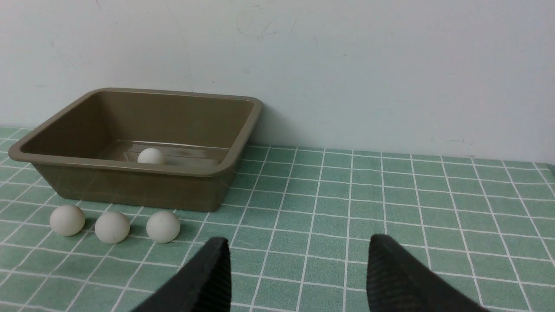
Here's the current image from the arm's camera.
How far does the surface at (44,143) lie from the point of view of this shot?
Depth: 578 millimetres.
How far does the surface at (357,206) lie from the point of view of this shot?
Depth: 572 millimetres.
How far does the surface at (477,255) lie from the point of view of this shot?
Depth: 483 millimetres.
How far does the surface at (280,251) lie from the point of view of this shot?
Depth: 505 millimetres.
